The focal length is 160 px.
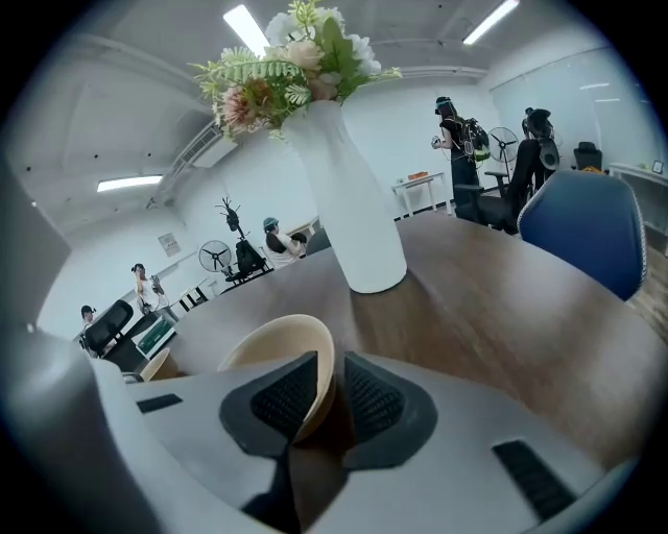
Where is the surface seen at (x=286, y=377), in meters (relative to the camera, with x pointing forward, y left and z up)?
(0.073, 0.025, -0.055)

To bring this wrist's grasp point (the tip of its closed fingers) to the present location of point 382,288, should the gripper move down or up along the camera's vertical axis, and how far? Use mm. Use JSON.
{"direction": "up", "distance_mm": 34}

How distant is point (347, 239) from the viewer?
17.7 cm

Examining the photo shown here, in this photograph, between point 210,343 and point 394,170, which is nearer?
point 210,343

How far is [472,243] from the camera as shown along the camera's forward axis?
7.70 inches

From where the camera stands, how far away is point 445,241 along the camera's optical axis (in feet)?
0.772

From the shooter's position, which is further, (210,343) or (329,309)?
(210,343)

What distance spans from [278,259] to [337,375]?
6.247 feet

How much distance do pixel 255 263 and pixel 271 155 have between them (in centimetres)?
214.8

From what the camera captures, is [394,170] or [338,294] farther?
[394,170]

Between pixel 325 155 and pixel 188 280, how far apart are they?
176.09 inches

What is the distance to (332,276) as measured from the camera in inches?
11.68

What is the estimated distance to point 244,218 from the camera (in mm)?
3074

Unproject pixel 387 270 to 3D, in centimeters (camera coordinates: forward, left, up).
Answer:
(18.5, -6.5, 0.3)

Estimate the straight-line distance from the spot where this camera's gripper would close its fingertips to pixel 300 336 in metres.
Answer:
0.032

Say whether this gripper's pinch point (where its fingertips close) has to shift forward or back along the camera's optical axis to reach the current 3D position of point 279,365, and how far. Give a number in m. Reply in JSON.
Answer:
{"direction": "back", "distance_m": 0.026}

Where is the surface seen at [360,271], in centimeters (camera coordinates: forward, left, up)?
(19.2, -3.3, 0.2)

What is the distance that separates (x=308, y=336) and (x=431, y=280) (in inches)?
6.16

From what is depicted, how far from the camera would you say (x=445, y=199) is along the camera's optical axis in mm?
2569

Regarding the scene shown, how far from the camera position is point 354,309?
19.4 cm

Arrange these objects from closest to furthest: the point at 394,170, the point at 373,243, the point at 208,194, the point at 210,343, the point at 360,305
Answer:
the point at 373,243, the point at 360,305, the point at 210,343, the point at 394,170, the point at 208,194

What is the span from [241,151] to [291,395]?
13.032ft

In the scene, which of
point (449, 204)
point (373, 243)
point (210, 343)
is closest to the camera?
point (373, 243)

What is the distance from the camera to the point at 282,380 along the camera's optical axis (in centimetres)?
7.0

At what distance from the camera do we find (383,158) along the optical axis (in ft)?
7.940

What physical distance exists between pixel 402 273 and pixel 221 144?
140.36 inches

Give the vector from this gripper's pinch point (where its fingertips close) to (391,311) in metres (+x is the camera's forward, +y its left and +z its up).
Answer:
(0.057, -0.070, 0.012)
